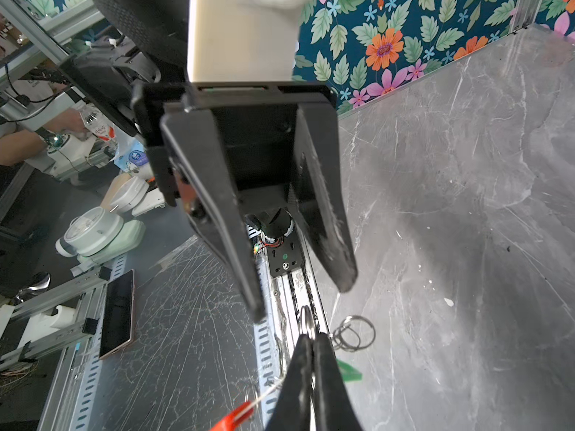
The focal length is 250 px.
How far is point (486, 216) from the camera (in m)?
0.419
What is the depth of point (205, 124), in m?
0.100
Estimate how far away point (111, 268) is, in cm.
62.6
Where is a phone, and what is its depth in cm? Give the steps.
Position in the image: (118, 320)
Edge pixels: (116, 351), (122, 275)
Size in the image = √((122 − 116)² + (351 − 275)²) = 76 px
Actual size ≈ 15.8 cm
Distance from the camera = focal length × actual size ÷ size in the image = 250 × 15.8 ÷ 76 = 52.0 cm
